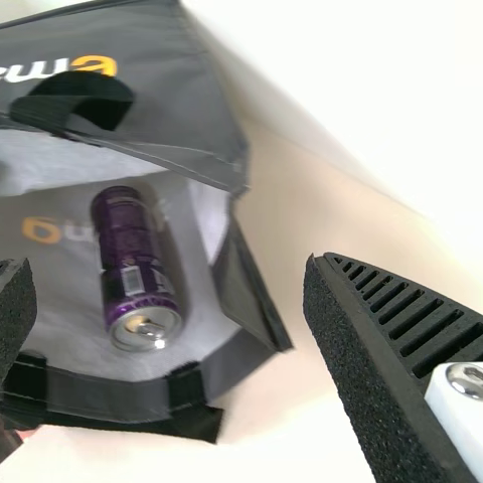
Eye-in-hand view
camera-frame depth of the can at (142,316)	28.3 centimeters
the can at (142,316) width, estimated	4.7 centimeters
